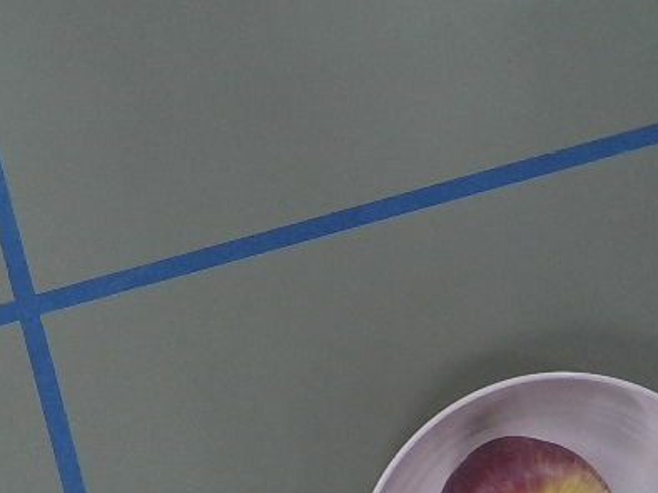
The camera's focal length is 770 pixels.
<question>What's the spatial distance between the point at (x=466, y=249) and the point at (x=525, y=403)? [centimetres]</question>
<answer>8.0 cm.</answer>
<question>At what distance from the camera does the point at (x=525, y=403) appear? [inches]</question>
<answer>14.2 in.</answer>
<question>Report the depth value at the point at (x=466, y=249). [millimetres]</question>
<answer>387 mm.</answer>
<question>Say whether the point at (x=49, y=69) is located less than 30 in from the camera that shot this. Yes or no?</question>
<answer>Yes.</answer>
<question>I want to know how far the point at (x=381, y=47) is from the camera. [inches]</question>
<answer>15.7 in.</answer>
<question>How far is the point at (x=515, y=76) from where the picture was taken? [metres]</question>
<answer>0.397 m.</answer>
